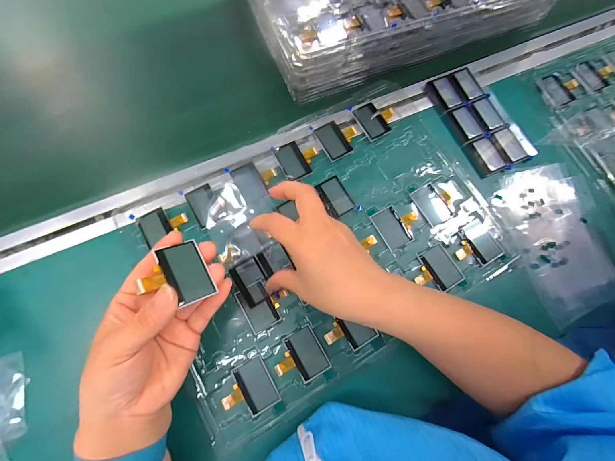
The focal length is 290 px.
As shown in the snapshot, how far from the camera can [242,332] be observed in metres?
0.29

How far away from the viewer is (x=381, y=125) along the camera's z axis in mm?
357

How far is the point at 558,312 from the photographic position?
310 mm

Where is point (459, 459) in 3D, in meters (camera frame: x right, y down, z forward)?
(0.102, 0.155, 0.198)

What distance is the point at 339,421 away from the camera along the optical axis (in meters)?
0.24

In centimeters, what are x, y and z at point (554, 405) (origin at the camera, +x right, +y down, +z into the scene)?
(17.7, 12.6, 21.0)

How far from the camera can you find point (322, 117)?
355 mm

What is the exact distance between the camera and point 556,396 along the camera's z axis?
0.698 feet

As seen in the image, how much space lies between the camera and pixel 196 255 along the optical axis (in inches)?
8.70

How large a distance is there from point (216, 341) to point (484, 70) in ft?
1.54

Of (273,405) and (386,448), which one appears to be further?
(273,405)

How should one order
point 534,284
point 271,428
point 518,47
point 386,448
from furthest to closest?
point 518,47 > point 534,284 > point 271,428 > point 386,448

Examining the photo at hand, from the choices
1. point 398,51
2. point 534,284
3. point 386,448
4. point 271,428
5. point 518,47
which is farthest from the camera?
point 518,47

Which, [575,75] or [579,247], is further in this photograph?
[575,75]

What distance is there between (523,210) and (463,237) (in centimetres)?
8.0

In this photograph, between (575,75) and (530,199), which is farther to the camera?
(575,75)

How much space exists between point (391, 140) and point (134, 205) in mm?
304

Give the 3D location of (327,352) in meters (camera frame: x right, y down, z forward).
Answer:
(0.020, 0.121, 0.289)

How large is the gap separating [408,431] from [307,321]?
4.83 inches

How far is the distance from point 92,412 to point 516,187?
45.3cm

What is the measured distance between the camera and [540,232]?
329 millimetres

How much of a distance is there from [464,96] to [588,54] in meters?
0.20

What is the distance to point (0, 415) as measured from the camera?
26.5cm
